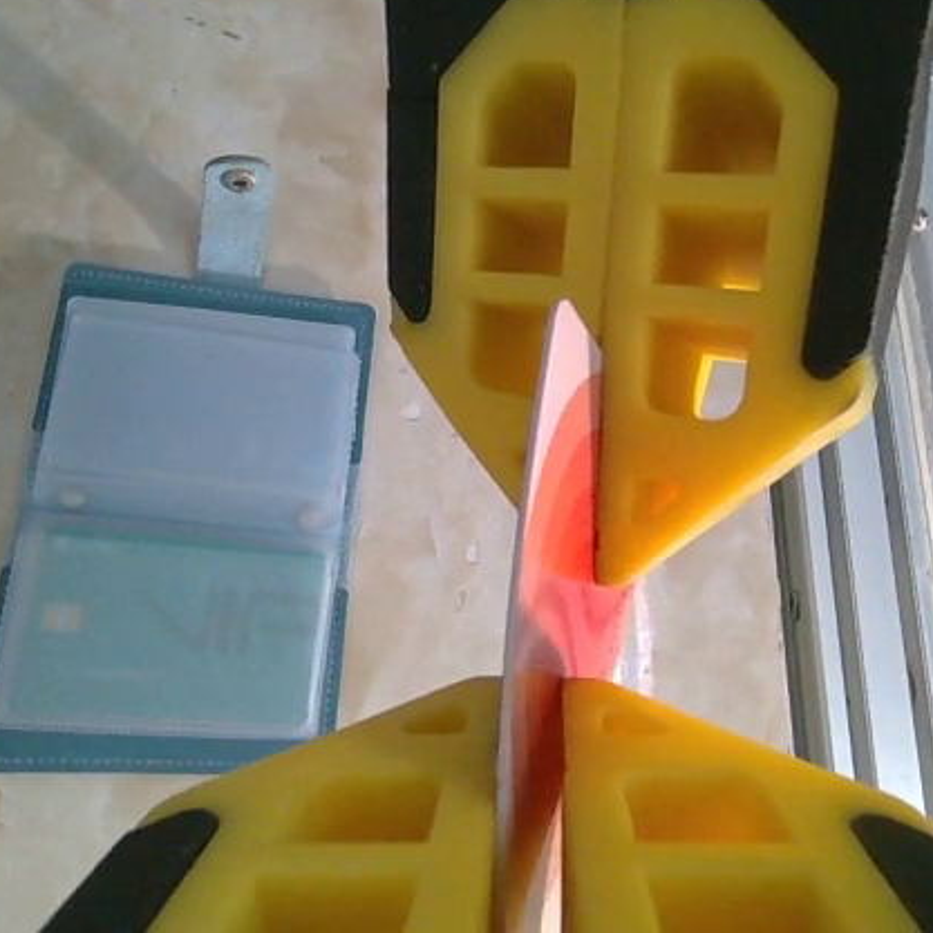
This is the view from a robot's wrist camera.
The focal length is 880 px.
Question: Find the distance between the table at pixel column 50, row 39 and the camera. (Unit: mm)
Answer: 316 mm.

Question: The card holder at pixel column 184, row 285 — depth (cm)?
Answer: 30.0 cm.

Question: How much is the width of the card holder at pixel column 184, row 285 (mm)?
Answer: 101 mm.

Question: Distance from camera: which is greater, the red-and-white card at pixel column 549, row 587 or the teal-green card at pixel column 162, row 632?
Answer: The teal-green card.

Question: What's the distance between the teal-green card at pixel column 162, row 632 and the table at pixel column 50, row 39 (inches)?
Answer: 8.5 in.

